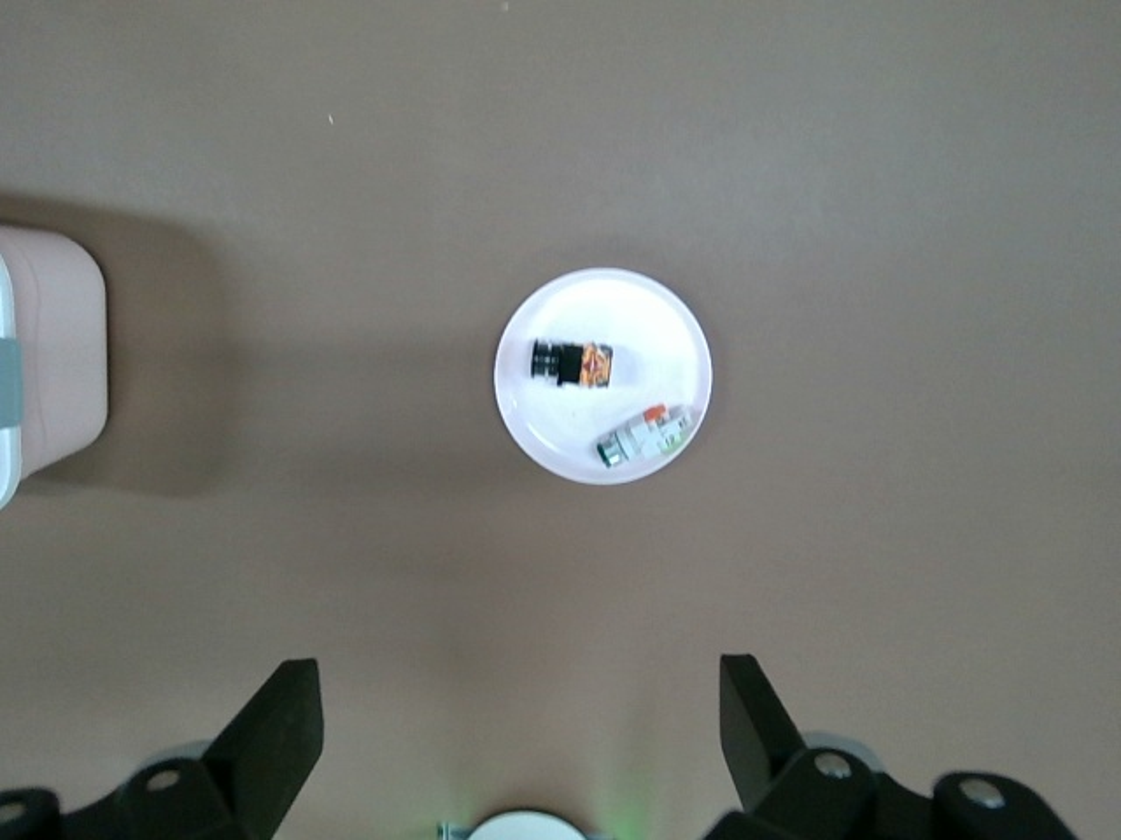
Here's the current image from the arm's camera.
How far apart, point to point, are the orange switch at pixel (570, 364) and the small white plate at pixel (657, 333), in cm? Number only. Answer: 8.0
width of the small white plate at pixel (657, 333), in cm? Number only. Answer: 18.6
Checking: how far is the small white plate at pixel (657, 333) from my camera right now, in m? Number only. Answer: 0.576
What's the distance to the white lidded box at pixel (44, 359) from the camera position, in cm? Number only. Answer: 51.7
